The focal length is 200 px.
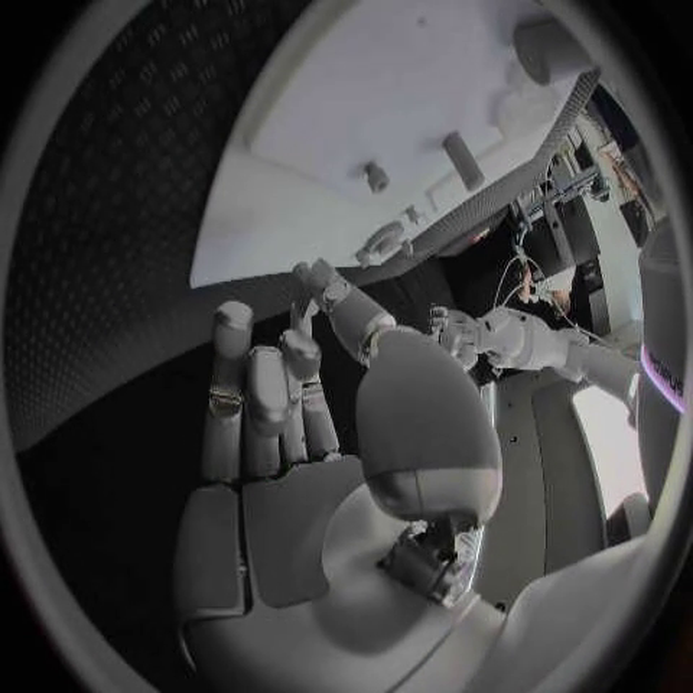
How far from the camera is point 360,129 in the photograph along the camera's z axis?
0.244ft

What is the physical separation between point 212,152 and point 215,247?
61 mm

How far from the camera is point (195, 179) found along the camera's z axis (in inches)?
2.66

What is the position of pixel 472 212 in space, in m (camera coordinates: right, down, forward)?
(0.355, -0.288, 0.409)

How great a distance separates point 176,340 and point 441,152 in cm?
31.2

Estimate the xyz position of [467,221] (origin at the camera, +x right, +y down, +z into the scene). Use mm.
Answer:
(388, -307, 481)

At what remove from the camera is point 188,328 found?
0.187 m

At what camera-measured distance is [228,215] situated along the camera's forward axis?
0.097 m

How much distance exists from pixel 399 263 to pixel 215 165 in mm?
582

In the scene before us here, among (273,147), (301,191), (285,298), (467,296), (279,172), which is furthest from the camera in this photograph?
(467,296)

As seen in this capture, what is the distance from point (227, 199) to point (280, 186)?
34 mm

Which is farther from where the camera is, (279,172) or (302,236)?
(302,236)

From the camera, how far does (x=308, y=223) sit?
0.155 meters

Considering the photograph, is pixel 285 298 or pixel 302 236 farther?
pixel 285 298

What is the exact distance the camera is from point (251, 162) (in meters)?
0.076

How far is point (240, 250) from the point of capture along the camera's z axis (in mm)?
135

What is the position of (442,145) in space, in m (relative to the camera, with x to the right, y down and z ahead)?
(0.076, -0.121, 0.105)

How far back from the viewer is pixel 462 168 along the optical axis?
101 mm

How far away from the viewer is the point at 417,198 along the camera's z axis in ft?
0.682

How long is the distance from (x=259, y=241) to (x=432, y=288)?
7.182 ft

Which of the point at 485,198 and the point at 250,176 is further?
the point at 485,198

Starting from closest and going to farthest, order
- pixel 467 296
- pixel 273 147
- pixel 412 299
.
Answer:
pixel 273 147 → pixel 412 299 → pixel 467 296
